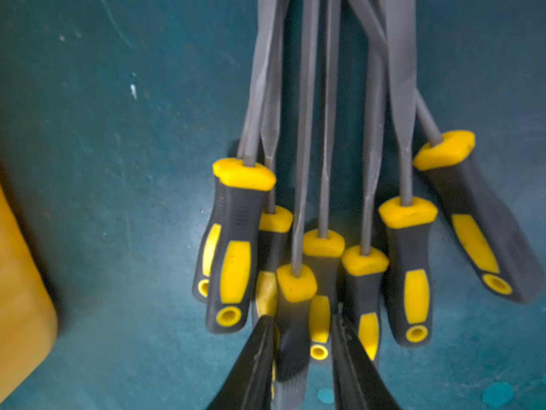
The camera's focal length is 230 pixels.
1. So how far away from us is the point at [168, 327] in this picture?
13.3cm.
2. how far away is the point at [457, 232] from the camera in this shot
7.9cm.
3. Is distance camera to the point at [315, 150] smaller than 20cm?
Yes.
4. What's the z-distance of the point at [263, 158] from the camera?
8.5cm.
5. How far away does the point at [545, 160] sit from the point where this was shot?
7.2cm.
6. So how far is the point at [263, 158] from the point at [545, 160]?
9.8cm.
